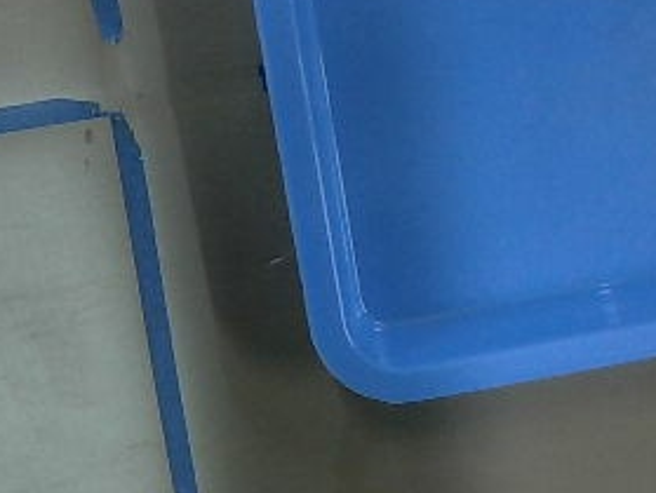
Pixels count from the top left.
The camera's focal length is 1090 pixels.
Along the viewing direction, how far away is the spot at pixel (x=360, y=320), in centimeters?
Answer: about 45 cm
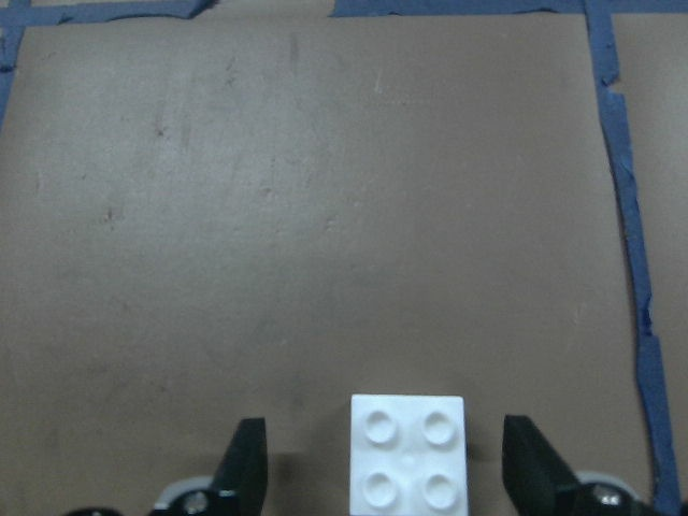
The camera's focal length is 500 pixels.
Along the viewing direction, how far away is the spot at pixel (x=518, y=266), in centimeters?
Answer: about 17 cm
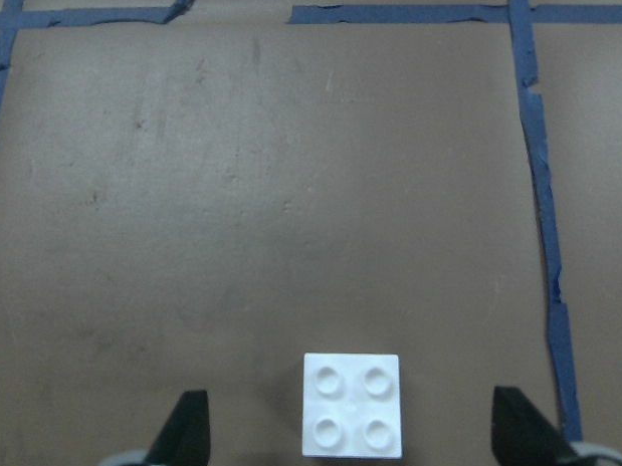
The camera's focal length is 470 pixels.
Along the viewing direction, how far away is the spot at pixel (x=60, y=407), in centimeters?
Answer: about 17 cm
